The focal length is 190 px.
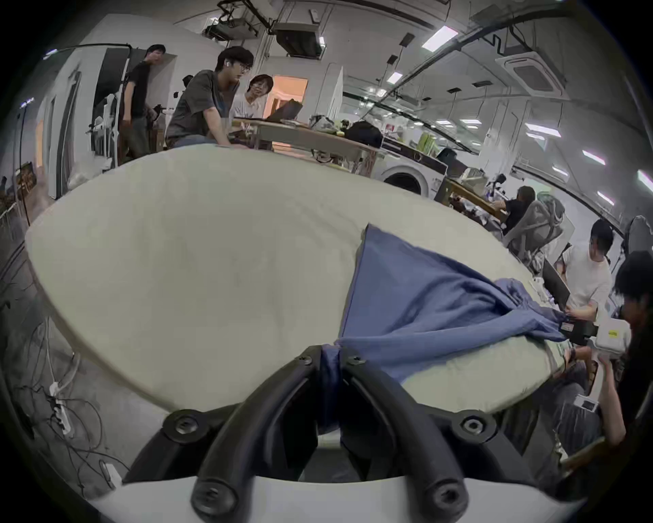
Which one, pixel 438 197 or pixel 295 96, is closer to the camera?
pixel 438 197

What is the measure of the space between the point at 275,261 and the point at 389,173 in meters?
1.38

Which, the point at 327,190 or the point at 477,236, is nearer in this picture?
the point at 327,190

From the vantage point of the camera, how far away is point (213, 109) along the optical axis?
789 millimetres

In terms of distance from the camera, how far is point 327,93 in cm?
430.9

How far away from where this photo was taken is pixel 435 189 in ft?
4.42

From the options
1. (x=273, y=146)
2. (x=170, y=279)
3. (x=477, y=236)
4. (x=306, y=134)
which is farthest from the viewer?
(x=273, y=146)

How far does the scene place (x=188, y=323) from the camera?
0.462 feet

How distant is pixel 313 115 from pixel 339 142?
16.72 inches

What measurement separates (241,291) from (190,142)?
136.2 cm

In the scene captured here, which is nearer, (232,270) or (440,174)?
(232,270)

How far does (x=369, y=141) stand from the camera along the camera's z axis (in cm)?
114.2

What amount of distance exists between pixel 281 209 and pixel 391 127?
1.71 m

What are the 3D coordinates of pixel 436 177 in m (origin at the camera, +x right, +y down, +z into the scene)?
(0.868, -0.669, 1.290)

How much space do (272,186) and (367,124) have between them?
1.12 meters

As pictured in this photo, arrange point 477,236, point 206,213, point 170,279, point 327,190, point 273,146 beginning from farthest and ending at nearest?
point 273,146 → point 477,236 → point 327,190 → point 206,213 → point 170,279

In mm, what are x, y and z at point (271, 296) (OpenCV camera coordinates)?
(-58, 36, 196)

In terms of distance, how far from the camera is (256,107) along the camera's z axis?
4.570 feet

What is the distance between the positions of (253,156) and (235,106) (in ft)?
3.54

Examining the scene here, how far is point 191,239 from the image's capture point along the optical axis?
8.51 inches

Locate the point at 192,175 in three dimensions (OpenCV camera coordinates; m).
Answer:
(-0.335, -0.217, 0.378)

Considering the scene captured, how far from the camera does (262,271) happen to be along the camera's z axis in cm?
21.8

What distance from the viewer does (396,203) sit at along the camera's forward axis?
0.67m
